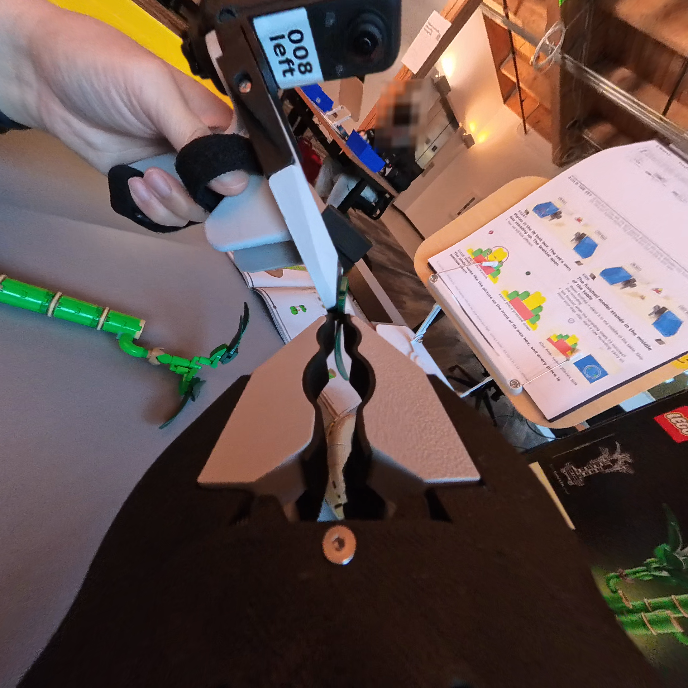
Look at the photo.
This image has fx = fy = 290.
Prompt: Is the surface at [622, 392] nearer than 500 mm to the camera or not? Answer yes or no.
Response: Yes.

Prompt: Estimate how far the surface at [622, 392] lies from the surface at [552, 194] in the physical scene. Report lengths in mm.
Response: Straight line: 293 mm.

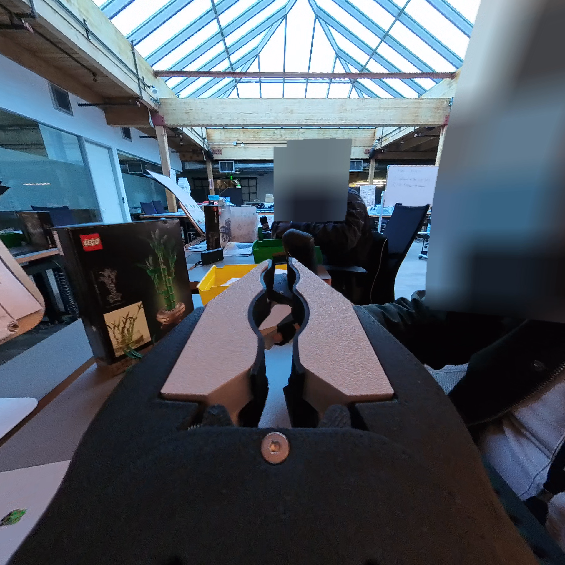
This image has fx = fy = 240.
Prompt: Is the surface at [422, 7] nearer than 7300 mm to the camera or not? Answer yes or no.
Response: Yes.

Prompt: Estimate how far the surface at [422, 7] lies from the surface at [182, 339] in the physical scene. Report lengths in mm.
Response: Straight line: 7075 mm.

